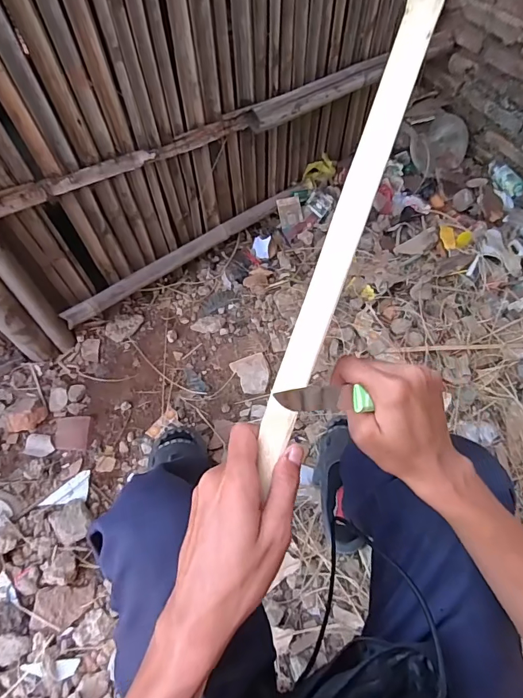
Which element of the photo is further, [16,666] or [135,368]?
[135,368]

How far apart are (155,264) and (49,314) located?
0.30m

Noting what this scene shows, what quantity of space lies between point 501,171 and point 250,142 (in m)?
0.87

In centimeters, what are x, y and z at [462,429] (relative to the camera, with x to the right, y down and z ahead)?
(51.7, 20.6, 104.3)

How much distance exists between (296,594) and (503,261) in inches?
43.86

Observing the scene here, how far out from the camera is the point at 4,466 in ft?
3.35

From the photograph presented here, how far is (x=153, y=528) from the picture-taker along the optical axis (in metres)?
0.41

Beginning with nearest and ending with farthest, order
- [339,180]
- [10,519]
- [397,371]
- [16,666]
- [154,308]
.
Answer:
[397,371]
[16,666]
[10,519]
[154,308]
[339,180]

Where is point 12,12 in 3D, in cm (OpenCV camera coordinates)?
(-39.5, -53.5, 67.9)

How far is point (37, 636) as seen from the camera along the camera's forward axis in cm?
83.9

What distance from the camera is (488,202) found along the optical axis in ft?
4.42

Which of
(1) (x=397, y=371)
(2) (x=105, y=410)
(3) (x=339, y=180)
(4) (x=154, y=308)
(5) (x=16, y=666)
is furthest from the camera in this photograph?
(3) (x=339, y=180)

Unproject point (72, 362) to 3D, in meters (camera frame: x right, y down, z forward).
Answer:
(-0.521, 0.037, 1.166)

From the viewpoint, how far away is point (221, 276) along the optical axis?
129.4 centimetres

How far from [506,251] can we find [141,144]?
1.09m

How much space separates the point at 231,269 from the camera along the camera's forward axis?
1.30 m

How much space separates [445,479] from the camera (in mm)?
345

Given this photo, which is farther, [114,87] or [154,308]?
[154,308]

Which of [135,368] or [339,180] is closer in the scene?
[135,368]

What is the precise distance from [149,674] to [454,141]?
1.66m

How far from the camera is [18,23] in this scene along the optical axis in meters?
0.69

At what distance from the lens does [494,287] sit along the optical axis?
4.086 ft

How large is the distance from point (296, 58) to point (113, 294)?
2.530ft
